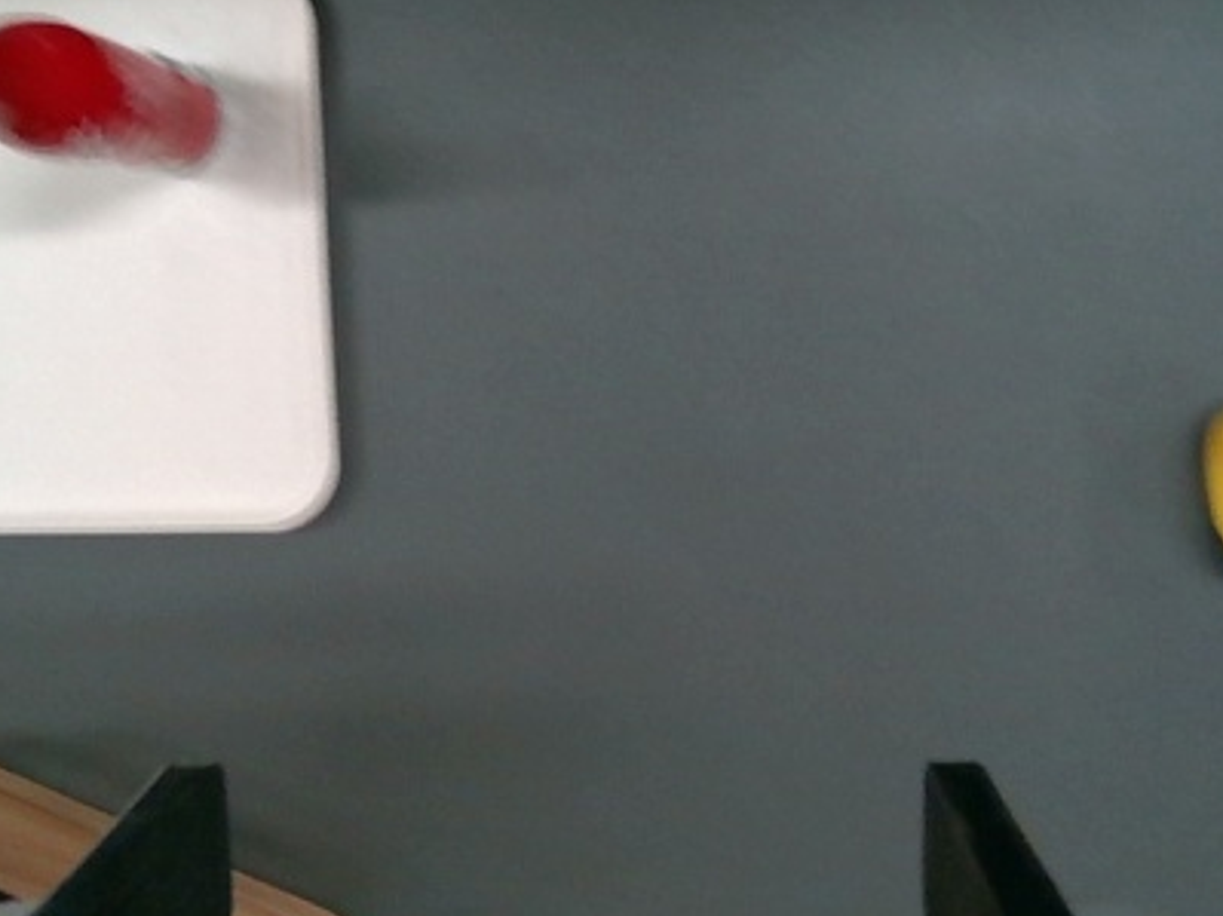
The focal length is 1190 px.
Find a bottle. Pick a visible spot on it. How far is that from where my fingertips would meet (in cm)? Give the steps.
Where the fingertips would meet: at (561, 787), depth ≈ 15.5 cm
Bottle: at (59, 90), depth ≈ 41.6 cm
Forward = object depth - fingertip depth = 41.6 - 15.5 = 26.1 cm
Right of the fingertips ≈ -19.5 cm
Down from the fingertips ≈ -15.7 cm
Total distance = √(forward² + right² + down²) = √(26.1² + (-19.5)² + (-15.7)²) = 36.2 cm
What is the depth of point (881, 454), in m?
0.548
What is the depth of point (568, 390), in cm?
55.1
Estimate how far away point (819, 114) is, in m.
0.532
